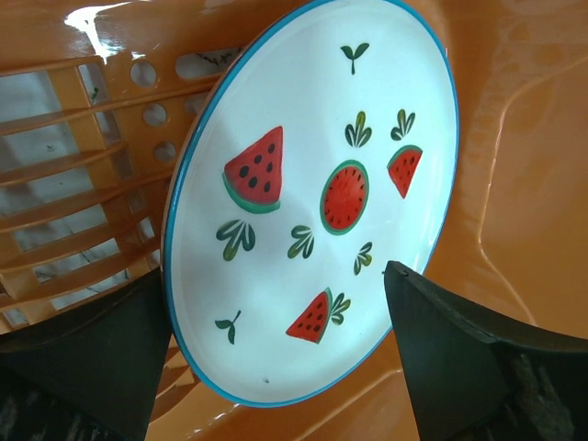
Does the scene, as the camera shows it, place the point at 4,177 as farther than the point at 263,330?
No

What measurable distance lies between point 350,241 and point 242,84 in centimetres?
10.5

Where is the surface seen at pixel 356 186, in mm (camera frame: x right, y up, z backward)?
(30, 18, -182)

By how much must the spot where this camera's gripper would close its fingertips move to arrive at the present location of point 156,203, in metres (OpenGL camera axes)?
(-0.058, 0.028, -0.017)

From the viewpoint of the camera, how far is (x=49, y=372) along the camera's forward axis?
0.070 metres

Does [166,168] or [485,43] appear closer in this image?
[166,168]

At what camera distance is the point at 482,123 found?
0.222 m

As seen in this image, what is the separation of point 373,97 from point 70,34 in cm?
12.4

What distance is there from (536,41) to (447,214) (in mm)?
124

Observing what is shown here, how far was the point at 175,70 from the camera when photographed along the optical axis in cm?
14.7

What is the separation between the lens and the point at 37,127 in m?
0.127

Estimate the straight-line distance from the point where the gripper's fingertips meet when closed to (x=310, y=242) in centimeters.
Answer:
2.6

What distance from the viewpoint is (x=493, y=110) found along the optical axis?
214 mm

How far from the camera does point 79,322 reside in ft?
0.280

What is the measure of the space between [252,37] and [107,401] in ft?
0.479

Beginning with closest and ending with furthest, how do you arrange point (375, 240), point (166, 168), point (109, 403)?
point (109, 403) < point (166, 168) < point (375, 240)

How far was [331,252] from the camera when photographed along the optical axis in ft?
0.603

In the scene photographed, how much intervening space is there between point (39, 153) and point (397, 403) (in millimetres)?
252

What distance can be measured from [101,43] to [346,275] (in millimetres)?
152

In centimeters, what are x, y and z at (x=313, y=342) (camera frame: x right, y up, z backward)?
(0.9, -6.4, -19.4)

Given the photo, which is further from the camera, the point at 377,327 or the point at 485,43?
the point at 377,327

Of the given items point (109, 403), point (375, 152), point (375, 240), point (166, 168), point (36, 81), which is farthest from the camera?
point (375, 240)

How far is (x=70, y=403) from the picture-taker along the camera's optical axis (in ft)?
0.250

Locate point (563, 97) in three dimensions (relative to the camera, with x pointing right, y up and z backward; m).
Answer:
(0.137, 0.064, -0.183)

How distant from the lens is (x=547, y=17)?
168 mm

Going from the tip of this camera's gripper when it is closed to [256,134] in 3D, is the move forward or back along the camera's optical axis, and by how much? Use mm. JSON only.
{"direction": "back", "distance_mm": 21}

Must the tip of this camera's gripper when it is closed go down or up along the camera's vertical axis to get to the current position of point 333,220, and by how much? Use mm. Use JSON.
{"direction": "up", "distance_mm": 20}
